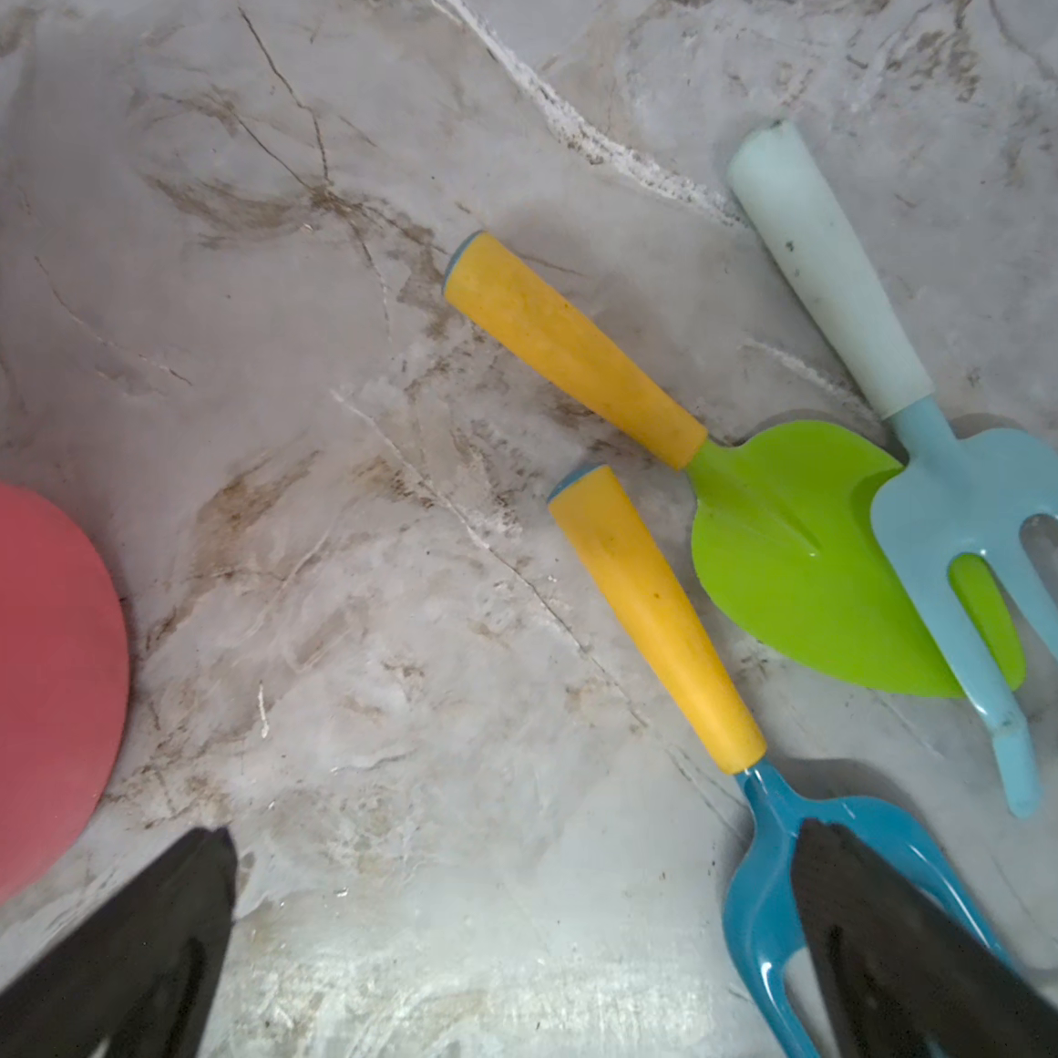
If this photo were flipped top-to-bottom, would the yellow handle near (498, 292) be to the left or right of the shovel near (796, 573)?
left

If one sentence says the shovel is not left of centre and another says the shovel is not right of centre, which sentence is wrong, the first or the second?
the second

